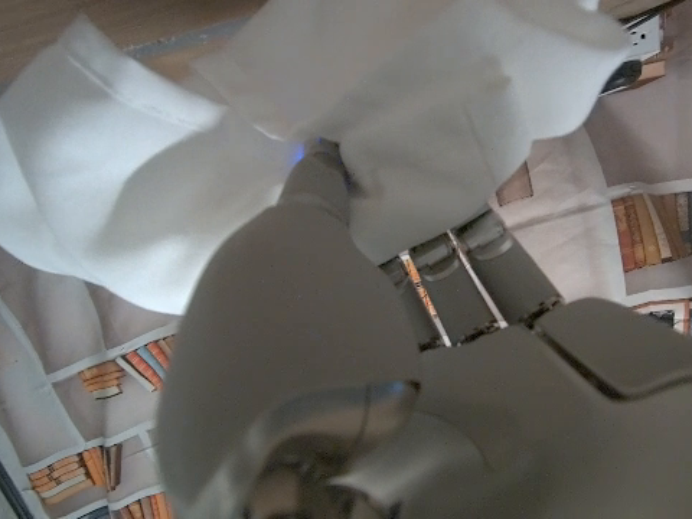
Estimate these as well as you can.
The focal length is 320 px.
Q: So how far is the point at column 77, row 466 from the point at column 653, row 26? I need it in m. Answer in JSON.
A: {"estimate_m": 1.232}
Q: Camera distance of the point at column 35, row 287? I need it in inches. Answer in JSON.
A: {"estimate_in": 26.8}
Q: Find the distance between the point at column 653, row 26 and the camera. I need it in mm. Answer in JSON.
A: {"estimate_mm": 374}
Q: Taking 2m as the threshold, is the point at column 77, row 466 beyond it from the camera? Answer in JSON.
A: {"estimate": false}
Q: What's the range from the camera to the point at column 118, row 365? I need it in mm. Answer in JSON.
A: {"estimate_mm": 668}
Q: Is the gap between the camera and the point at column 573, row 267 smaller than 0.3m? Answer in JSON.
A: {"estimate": false}
